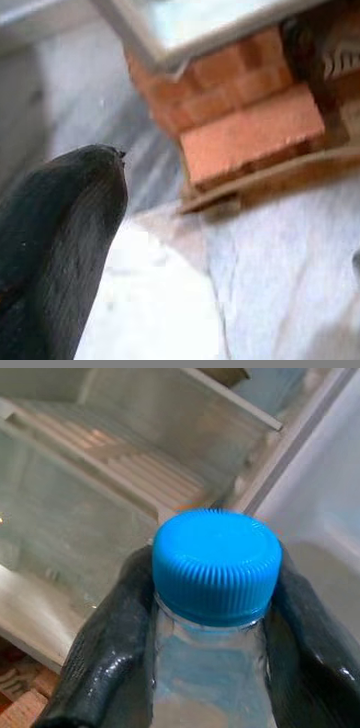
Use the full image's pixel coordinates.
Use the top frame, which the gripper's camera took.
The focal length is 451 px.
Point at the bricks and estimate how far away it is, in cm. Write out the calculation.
Position in the image: (247, 137)
Opposite edges: (186, 165), (318, 111)
Apparent size = sqrt((318 - 186)^2 + (165 - 111)^2) = 143 px
Real size: about 20.3 cm
Depth = focal length * real size / apparent size = 451 * 20.3 / 143 = 64.0 cm
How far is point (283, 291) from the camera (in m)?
0.591
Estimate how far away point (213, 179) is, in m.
0.637
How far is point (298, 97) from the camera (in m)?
0.646
